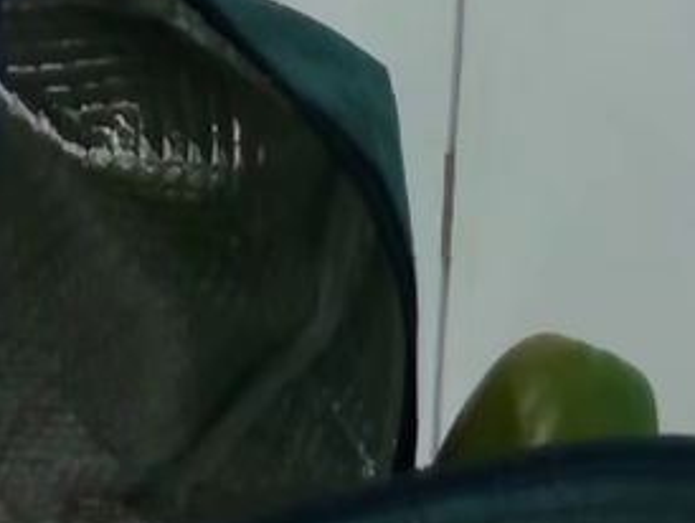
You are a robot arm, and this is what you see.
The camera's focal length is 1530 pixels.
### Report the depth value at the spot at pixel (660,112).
Approx. 45.3cm

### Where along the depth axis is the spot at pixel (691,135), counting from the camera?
Approx. 44.5cm

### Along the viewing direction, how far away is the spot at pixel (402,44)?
Approx. 55.0cm

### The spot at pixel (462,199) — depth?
Approx. 53.2cm

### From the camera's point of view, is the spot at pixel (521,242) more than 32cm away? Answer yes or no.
Yes

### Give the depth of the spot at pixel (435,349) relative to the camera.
Approx. 55.2cm

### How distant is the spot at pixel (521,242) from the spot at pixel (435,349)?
Approx. 6.2cm

